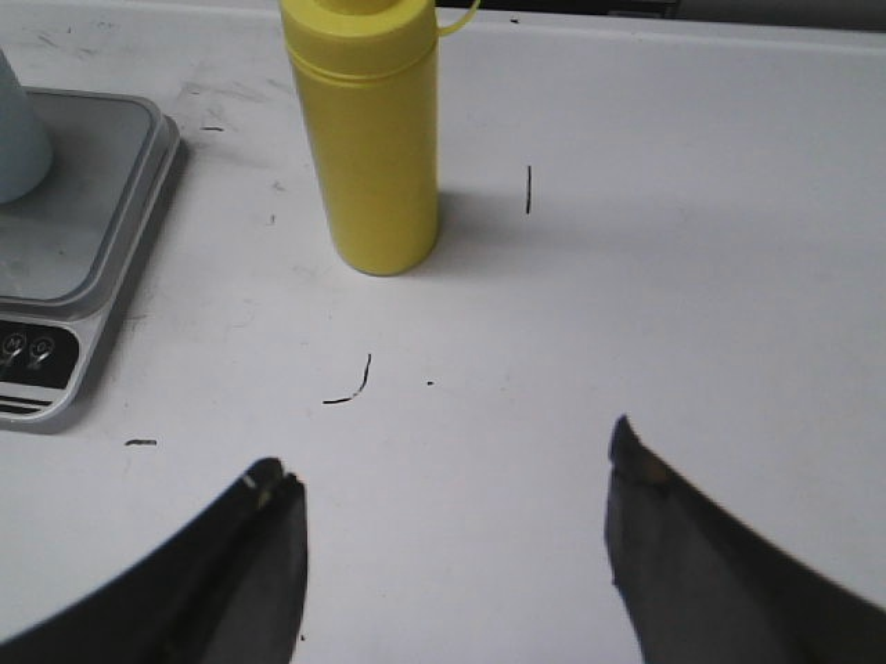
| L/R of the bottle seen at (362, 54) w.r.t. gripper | Left. |
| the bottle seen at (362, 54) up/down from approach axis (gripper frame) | Up by 7.3 cm. |
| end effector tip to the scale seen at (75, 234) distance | 31.9 cm. |
